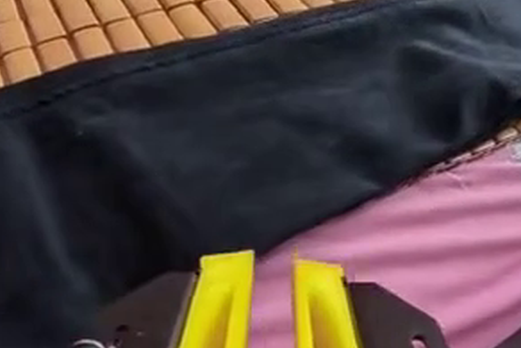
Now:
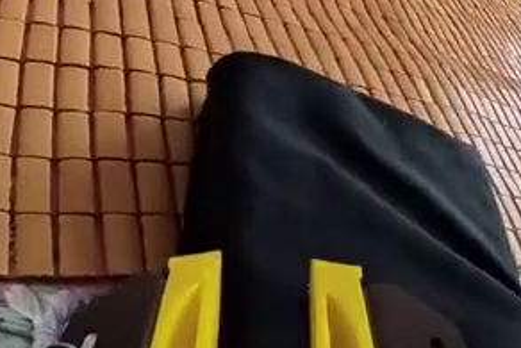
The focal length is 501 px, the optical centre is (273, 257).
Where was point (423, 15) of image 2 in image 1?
out of view
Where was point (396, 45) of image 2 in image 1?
out of view
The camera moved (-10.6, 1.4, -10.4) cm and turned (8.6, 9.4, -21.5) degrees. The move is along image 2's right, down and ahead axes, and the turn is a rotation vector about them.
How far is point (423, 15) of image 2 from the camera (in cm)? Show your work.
Same point in image 1: out of view, so can't triangulate
Depth by eye ≈ 70.0 cm
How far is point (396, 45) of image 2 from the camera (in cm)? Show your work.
Same point in image 1: out of view, so can't triangulate
Depth by eye ≈ 60.2 cm
